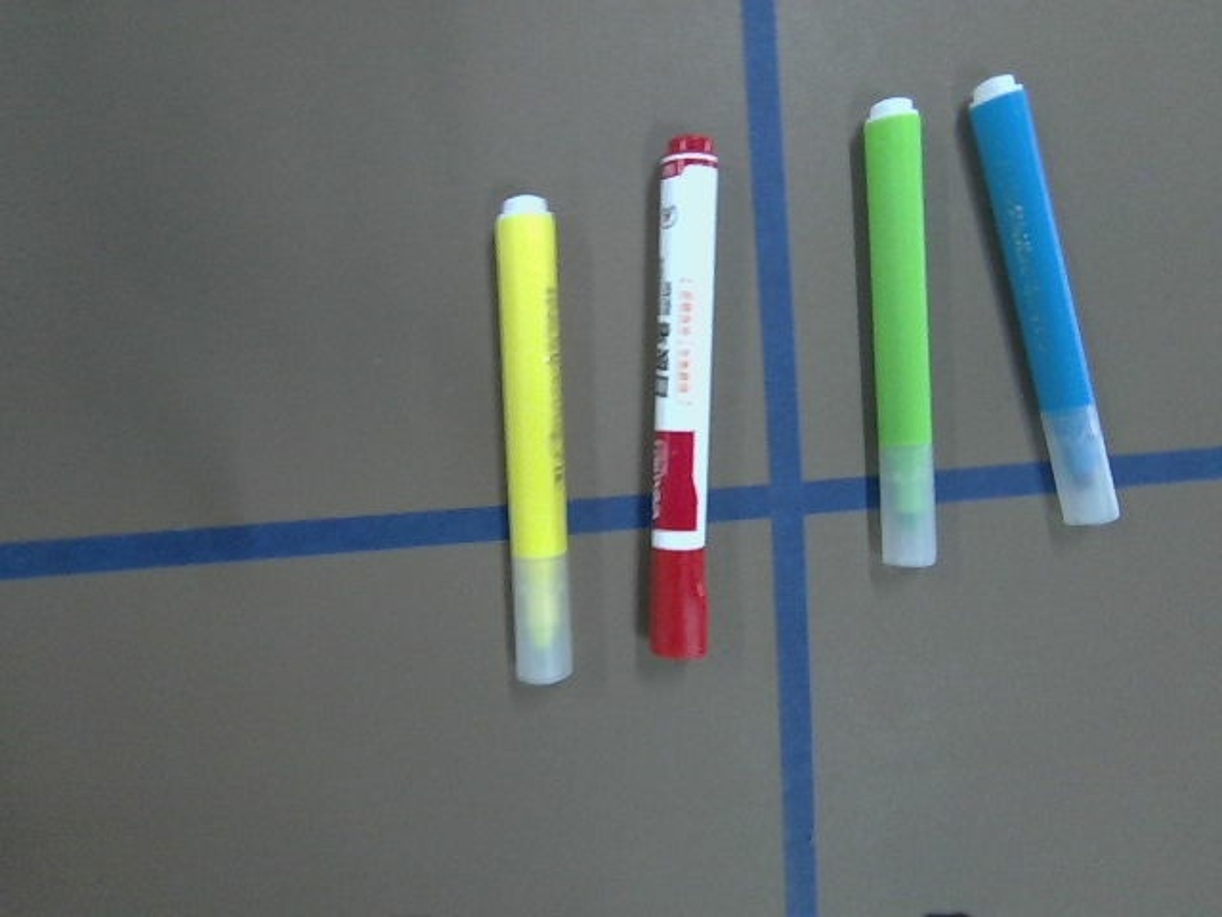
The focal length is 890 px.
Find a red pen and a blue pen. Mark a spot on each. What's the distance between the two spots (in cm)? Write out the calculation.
Red pen: pixel (690, 163), depth ≈ 23.9 cm
Blue pen: pixel (1003, 125), depth ≈ 25.1 cm
Gap in the image plane ≈ 9.1 cm
Depth gap = 25.1 - 23.9 = 1.2 cm
Straight-line distance = √(gap in the image plane² + depth gap²) = √(9.1² + 1.2²) = 9.2 cm
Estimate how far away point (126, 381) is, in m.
0.240
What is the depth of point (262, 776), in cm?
25.2
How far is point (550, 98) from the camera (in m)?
0.249
